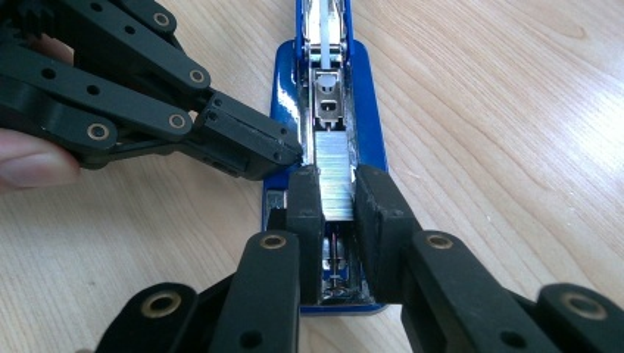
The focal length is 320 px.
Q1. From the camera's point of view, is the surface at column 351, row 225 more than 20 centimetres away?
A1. No

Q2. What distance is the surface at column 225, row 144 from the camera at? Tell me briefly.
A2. About 11.4 centimetres from the camera.

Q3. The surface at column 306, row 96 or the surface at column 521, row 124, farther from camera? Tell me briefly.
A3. The surface at column 521, row 124, I'd say.

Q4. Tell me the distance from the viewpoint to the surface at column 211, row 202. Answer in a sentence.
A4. The depth is 14.9 centimetres.

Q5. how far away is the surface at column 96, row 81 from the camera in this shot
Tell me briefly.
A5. Maybe 9.0 centimetres.

